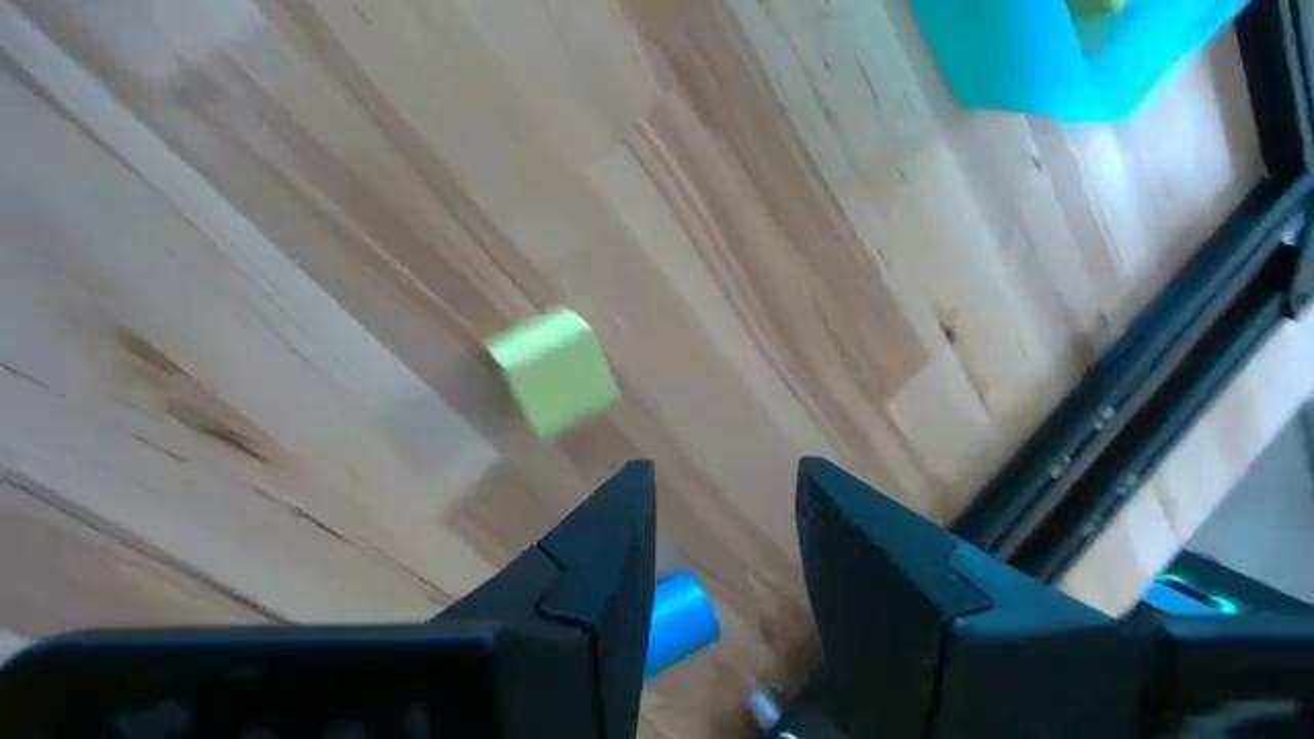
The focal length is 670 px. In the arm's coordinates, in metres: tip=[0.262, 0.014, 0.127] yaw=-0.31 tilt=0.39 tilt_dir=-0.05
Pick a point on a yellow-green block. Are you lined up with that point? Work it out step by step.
Yellow-green block: pixel (545, 352)
Where the gripper would land: (573, 346)
Gap right in the picture ≈ -0.009 m
Gap up in the picture ≈ -0.001 m
Picture right, in the arm's axes = (cos(yaw), sin(yaw)) = (cos(-0.31), sin(-0.31)) = (0.952, -0.305)
Picture up, in the arm's axes = (-sin(yaw), cos(yaw)) = (0.305, 0.952)
Move = gap right × picture right + gap up × picture up = -0.009 × (0.952, -0.305) + (-0.001) × (0.305, 0.952) = (-0.009, 0.002) m
Target = tip + move = (0.262, 0.014) + (-0.009, 0.002) = (0.253, 0.016) m
Length of the move = √((-0.009)² + 0.002²) = 0.009 m
Lined up (within 0.02 m)? 0.009 < 0.02, so yes
